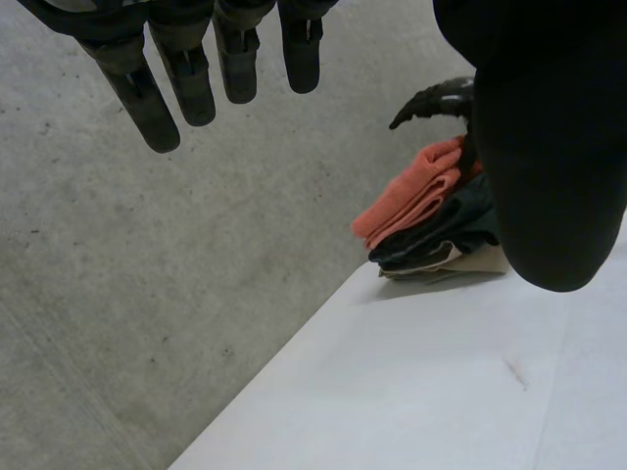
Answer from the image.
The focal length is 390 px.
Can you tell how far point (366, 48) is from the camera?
1288 millimetres
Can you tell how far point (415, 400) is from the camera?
418 millimetres
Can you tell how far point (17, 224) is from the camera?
574 millimetres
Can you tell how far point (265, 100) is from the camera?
954 millimetres
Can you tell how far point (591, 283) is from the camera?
428 millimetres
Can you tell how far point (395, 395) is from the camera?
447 millimetres
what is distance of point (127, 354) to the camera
623 millimetres
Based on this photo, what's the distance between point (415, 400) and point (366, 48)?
1196 millimetres
